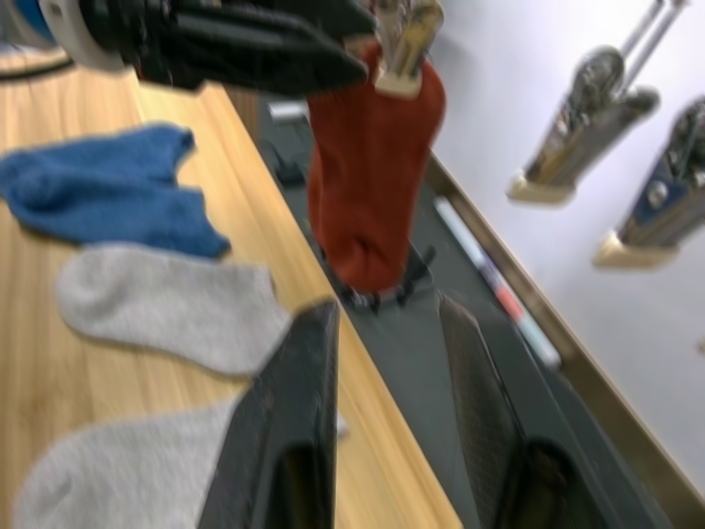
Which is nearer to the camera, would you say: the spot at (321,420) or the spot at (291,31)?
the spot at (321,420)
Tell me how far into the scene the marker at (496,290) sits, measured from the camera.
1198 mm
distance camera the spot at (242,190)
431 mm
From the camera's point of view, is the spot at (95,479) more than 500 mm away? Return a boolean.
false
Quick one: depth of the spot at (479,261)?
1240 mm
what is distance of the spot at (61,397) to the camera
273 mm
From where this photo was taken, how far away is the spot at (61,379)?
281 mm
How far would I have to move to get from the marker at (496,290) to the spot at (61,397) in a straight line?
1094 mm
